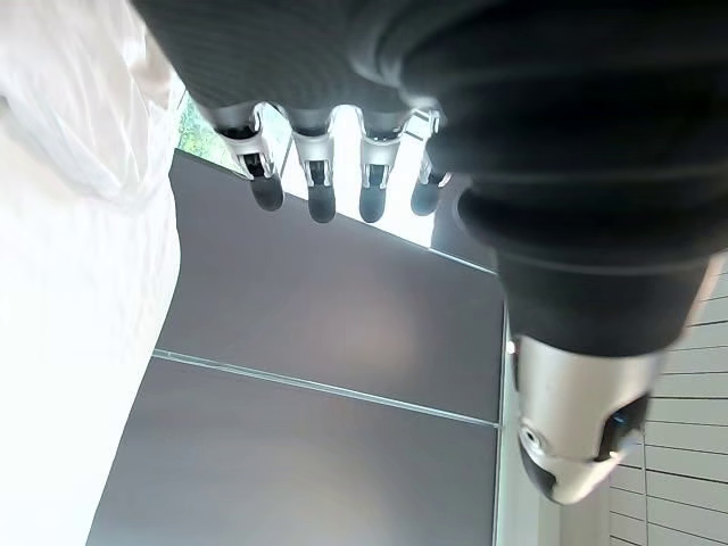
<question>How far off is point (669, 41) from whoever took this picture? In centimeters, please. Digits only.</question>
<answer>3.5</answer>
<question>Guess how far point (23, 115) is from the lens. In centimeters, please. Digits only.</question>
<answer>27.0</answer>
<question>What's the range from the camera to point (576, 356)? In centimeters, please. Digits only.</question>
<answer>7.6</answer>
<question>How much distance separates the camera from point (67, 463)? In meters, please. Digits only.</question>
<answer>0.645</answer>
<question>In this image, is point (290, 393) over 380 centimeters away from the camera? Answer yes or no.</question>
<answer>No.</answer>
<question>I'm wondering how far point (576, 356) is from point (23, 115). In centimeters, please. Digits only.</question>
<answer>39.7</answer>
